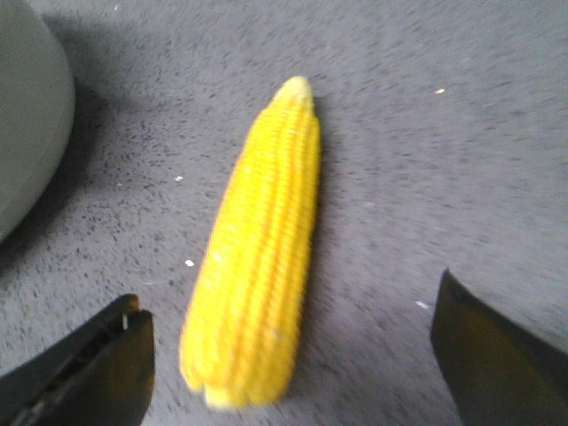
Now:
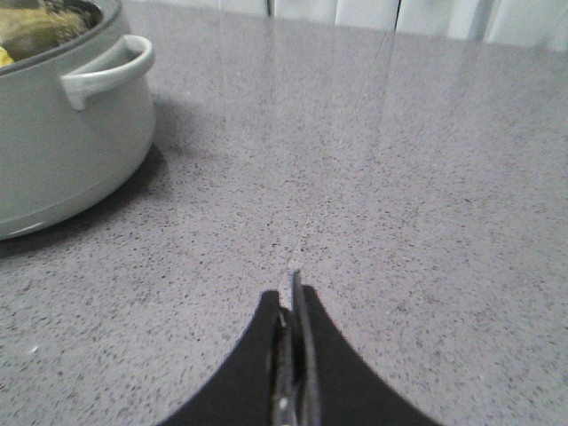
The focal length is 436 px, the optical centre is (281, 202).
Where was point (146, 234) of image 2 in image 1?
[97, 249]
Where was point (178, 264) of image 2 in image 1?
[143, 288]
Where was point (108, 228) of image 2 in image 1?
[49, 247]
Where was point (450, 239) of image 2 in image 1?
[496, 182]
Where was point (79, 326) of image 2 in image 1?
hidden
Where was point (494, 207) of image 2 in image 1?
[554, 117]
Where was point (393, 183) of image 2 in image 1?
[409, 103]
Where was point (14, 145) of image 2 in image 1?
out of view
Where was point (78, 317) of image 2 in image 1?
hidden
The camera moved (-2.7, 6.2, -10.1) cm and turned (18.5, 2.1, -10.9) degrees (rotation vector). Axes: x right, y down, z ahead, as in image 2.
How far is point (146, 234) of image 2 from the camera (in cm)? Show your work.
In image 1: (97, 249)
Lens distortion: small
Corrected for the turn = (97, 249) rotated by (-18.5, -2.1, 10.9) degrees = (42, 361)
Disparity in y = 361 - 234 = 127 px
Pixels from centre = 361 - 202 = 159 px
Depth = (focal length · move down - pixels from centre · move ahead) / disparity = (436 · 6.2 - 159 · (-10.1)) / 127 = (2703.2 - (-1605.9)) / 127 = 4309.1 / 127 = 33.9 cm
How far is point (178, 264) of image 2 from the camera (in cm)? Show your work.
In image 1: (143, 288)
Lens distortion: small
Corrected for the turn = (143, 288) rotated by (-18.5, -2.1, 10.9) degrees = (77, 417)
Disparity in y = 417 - 264 = 153 px
Pixels from centre = 417 - 202 = 215 px
Depth = (focal length · move down - pixels from centre · move ahead) / disparity = (436 · 6.2 - 215 · (-10.1)) / 153 = (2703.2 - (-2171.5)) / 153 = 4874.7 / 153 = 31.9 cm
